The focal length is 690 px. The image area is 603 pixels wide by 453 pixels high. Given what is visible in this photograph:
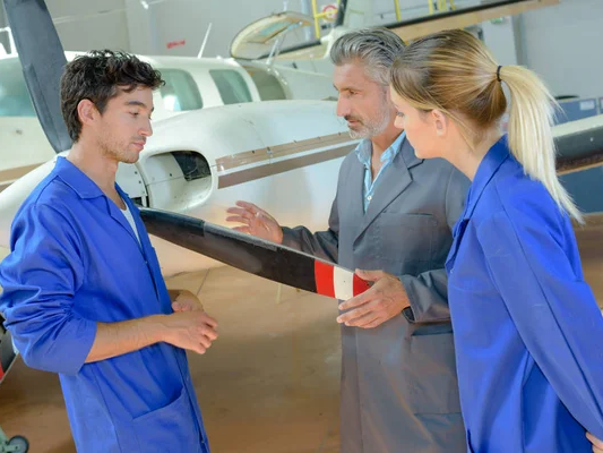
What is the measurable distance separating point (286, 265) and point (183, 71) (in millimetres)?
3969

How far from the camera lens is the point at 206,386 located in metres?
5.57

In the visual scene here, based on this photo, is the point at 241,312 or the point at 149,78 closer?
the point at 149,78

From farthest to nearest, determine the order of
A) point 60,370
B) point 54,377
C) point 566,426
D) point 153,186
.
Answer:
point 54,377 > point 153,186 > point 60,370 > point 566,426

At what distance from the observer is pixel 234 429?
14.9ft

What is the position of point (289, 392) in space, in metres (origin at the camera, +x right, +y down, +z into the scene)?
(-0.09, 1.24, 5.17)

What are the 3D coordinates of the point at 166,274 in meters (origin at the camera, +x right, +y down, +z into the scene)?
(-0.71, 0.25, 3.64)

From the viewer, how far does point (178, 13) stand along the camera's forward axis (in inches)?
661

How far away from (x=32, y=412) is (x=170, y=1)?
1348cm

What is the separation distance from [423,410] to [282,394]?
321 cm

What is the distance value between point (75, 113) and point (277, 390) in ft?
12.1

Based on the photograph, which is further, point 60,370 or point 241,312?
point 241,312

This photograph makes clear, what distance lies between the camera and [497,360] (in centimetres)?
141

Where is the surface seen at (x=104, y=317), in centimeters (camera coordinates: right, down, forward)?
(-53, 25, 188)

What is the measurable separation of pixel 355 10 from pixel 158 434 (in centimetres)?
895

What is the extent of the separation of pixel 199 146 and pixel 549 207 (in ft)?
7.65

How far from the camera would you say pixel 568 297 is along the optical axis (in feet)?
4.26

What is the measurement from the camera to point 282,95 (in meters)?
6.85

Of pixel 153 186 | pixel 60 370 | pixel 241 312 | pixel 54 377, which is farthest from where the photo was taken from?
pixel 241 312

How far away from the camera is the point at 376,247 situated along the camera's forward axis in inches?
86.1

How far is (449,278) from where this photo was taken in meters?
1.53

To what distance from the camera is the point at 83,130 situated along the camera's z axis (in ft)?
6.51

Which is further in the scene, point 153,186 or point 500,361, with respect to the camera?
point 153,186
